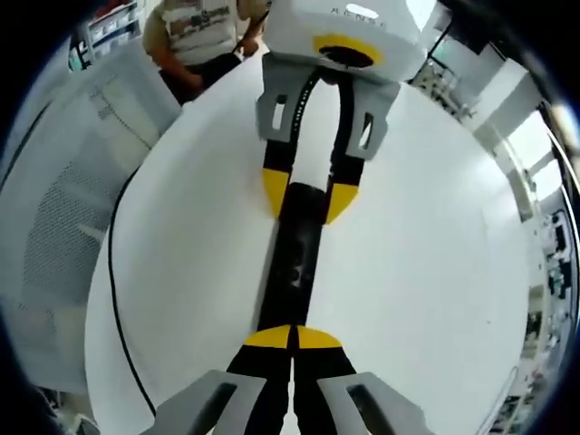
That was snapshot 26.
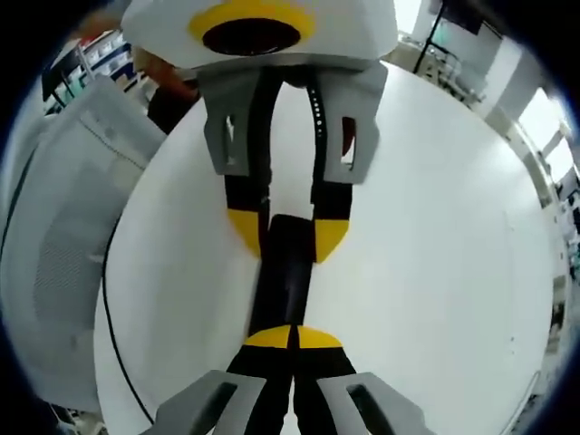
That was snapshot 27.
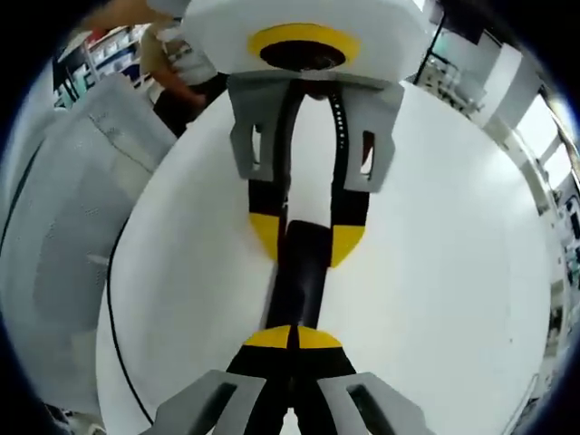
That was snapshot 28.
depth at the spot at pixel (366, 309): 0.146 meters
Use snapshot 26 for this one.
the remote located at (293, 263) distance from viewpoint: 0.159 meters
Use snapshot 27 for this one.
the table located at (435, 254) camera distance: 0.157 meters
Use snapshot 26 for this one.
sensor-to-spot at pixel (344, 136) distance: 0.124 meters
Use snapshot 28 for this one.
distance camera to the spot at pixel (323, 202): 0.182 meters
